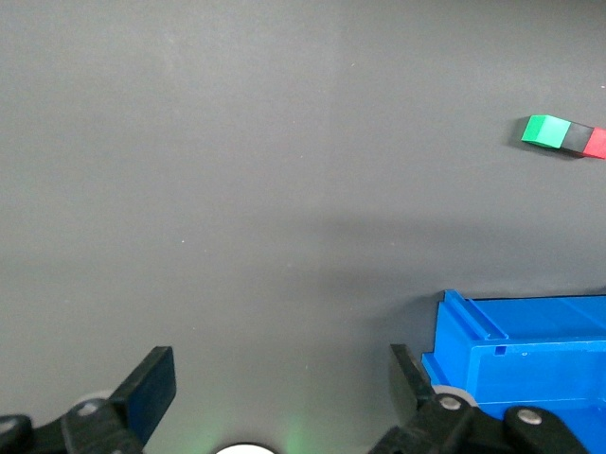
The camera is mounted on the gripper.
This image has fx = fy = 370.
In the real scene, the green cube seen at <544, 130> and pixel <454, 401> are separated by 49.8 cm, point to point.
Between pixel <34, 413> and pixel <317, 33>, the one closer to the camera is pixel <317, 33>.
Looking through the camera, the green cube seen at <544, 130> is about 47.9 cm away.
The depth of the bin seen at <522, 350> is 44.0 cm.
